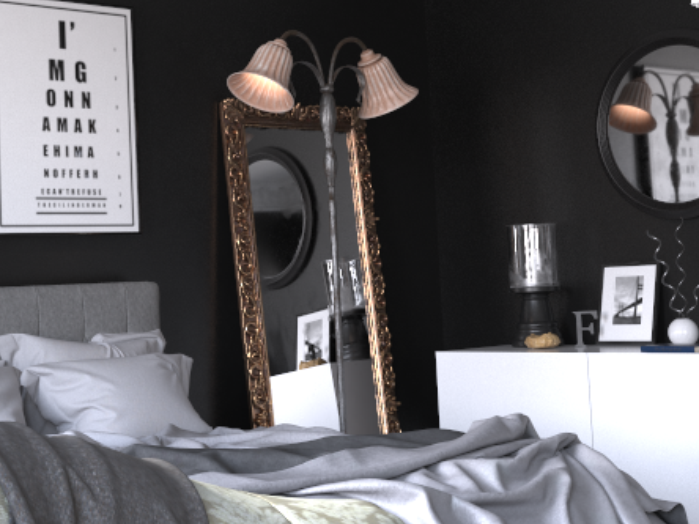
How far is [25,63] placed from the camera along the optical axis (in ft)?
19.9

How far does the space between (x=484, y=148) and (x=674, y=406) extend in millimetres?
2102

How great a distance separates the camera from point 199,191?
22.2ft

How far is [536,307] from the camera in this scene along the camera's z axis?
283 inches

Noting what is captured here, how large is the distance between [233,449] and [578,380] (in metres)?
2.55

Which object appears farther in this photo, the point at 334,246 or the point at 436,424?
the point at 436,424

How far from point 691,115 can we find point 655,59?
0.35 meters

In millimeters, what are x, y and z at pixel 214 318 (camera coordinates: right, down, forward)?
(-658, 275, 6815)

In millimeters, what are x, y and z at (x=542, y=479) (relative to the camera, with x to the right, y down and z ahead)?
(570, 642, 4238)

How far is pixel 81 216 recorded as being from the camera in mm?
6235

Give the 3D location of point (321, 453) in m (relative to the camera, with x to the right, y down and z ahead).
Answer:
(-0.09, 0.58, 4.28)

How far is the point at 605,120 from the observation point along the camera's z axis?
7.08m

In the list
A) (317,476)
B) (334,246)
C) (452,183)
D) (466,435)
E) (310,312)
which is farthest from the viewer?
(452,183)

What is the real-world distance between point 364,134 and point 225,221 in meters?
1.05

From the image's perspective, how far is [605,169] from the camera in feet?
23.3

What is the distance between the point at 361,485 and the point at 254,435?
115 centimetres

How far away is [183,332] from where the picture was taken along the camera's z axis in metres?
6.68

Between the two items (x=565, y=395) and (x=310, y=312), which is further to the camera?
(x=310, y=312)

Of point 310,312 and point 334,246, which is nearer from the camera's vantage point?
point 334,246

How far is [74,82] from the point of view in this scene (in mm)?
6239

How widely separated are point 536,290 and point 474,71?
136 centimetres

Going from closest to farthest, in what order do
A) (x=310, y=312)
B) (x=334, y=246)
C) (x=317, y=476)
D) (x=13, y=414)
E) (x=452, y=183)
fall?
1. (x=317, y=476)
2. (x=13, y=414)
3. (x=334, y=246)
4. (x=310, y=312)
5. (x=452, y=183)

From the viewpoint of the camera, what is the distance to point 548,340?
691 centimetres
